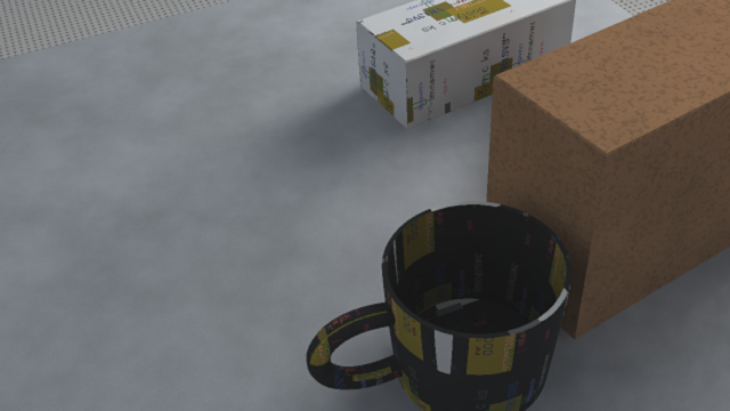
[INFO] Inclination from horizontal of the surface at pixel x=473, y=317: 0°
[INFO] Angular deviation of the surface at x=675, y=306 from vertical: 90°
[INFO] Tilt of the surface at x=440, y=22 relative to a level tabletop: 0°
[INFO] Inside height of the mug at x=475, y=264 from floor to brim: 6 cm
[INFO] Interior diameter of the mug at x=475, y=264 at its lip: 7 cm
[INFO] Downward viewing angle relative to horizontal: 42°
